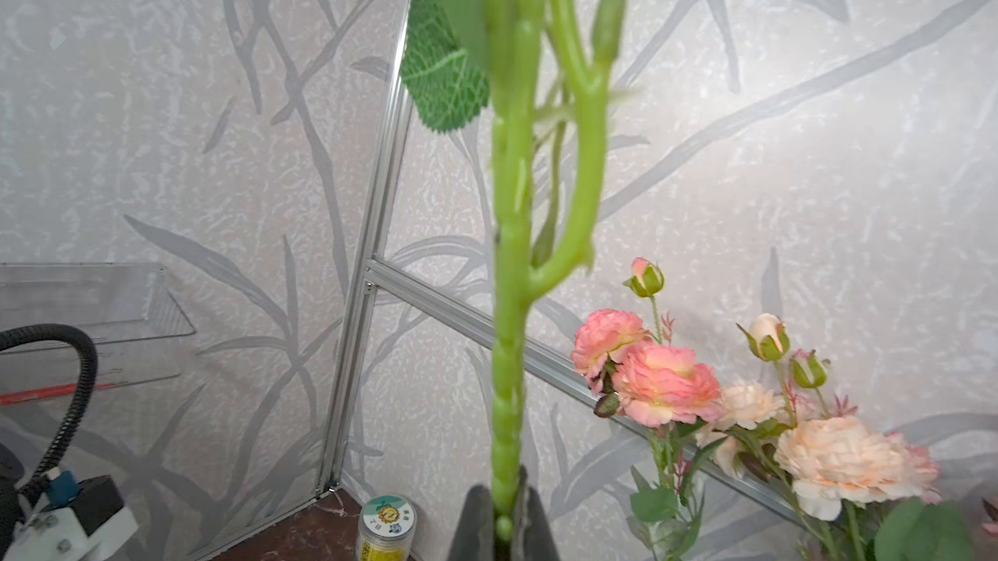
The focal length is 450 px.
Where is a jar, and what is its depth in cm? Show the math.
Position in the image: (387, 521)
Edges: (357, 539), (410, 547)
Apparent span = √((410 − 357)² + (547 − 539)²) = 54 px
Physical span ≈ 7.6 cm
Depth = focal length × physical span ÷ apparent span = 450 × 7.6 ÷ 54 = 63.3 cm
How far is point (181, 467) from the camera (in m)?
0.638
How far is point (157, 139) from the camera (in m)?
0.507
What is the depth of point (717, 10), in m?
0.484
